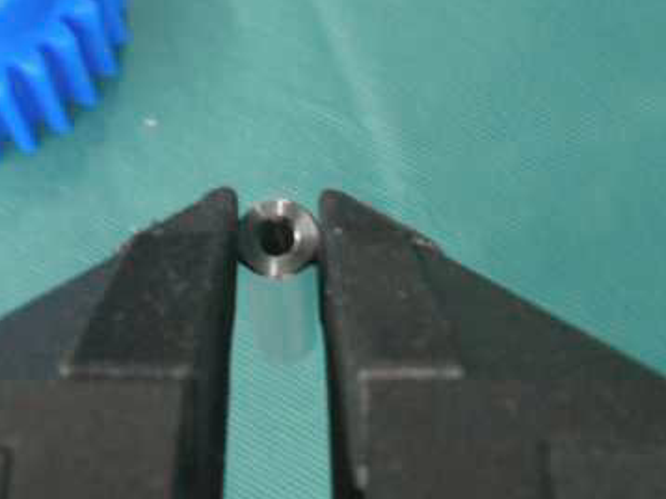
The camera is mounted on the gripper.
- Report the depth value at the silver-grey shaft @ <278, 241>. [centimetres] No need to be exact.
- 15 centimetres
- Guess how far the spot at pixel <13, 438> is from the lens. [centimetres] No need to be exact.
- 9 centimetres
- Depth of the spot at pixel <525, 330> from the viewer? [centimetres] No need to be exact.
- 11 centimetres
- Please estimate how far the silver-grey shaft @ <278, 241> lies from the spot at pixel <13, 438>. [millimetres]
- 72 millimetres
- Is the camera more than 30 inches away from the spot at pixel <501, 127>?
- nope
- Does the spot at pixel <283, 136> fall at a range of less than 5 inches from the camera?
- nope
